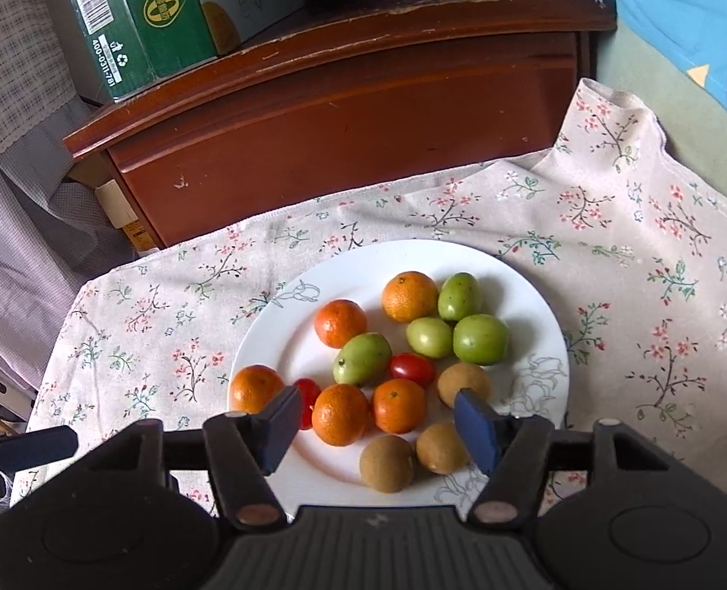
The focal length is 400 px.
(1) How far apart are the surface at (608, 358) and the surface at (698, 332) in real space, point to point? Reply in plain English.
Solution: Straight-line distance, the surface at (608, 358) to the surface at (698, 332): 7.5 cm.
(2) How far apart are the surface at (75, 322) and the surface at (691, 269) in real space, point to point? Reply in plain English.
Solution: Straight-line distance, the surface at (75, 322) to the surface at (691, 269): 56.5 cm.
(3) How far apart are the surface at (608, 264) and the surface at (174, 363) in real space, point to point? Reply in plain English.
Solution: Straight-line distance, the surface at (608, 264) to the surface at (174, 363): 33.4 cm.
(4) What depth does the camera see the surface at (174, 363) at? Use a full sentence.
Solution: In camera coordinates, the surface at (174, 363) has a depth of 29.4 cm.
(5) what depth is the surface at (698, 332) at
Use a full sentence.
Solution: The surface at (698, 332) is at a depth of 19.7 cm.
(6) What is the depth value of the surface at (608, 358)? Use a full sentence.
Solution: The range from the camera to the surface at (608, 358) is 21.0 cm.
